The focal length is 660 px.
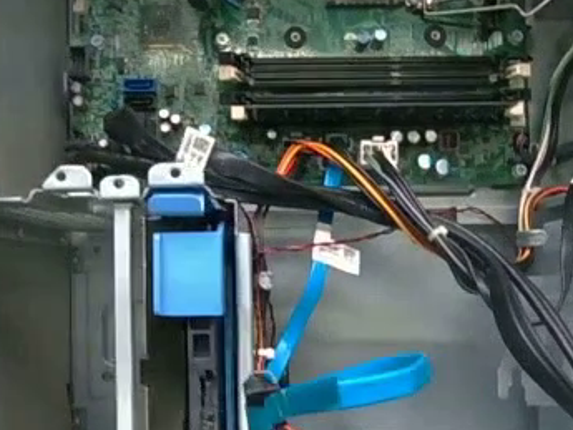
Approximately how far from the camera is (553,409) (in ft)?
1.085

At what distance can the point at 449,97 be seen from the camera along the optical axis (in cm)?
34.6

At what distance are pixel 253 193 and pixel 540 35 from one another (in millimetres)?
195

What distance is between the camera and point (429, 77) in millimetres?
352

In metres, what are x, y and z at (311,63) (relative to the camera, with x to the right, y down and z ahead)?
(0.013, -0.079, 0.351)

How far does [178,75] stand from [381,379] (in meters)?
0.207

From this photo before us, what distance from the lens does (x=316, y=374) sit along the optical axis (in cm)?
36.2

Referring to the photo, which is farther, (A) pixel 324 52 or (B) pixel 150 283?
(A) pixel 324 52

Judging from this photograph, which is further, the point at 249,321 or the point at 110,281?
the point at 110,281

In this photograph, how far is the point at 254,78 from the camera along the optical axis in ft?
1.137

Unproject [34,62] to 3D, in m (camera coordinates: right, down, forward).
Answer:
(-0.112, -0.068, 0.297)

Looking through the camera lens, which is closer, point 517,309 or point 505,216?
point 517,309

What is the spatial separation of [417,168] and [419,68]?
52 mm

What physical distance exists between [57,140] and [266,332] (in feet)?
0.463

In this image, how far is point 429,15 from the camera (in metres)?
0.358

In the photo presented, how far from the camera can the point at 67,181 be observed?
207mm

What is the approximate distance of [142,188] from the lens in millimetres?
211

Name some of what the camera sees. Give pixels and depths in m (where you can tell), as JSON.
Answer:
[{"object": "looped blue data cable", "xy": [342, 384]}, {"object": "disk", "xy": [203, 419], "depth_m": 0.208}]
